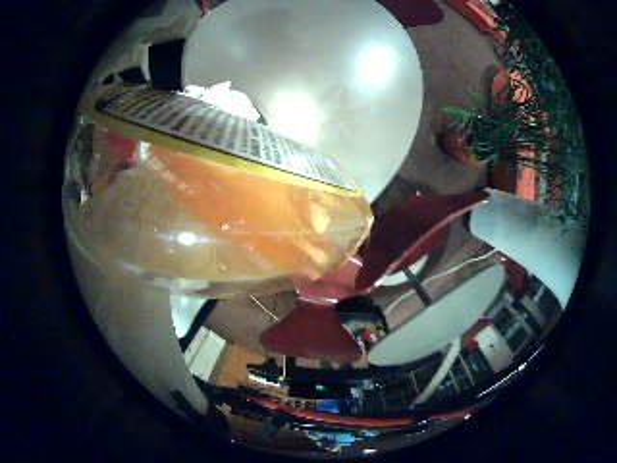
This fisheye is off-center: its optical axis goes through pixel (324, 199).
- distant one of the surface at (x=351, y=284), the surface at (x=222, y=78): the surface at (x=351, y=284)
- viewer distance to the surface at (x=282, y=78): 24 centimeters
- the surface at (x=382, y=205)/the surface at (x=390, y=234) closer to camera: the surface at (x=390, y=234)
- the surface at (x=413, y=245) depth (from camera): 30 centimeters
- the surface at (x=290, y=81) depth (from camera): 25 centimeters
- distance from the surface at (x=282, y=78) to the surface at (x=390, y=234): 51 centimeters
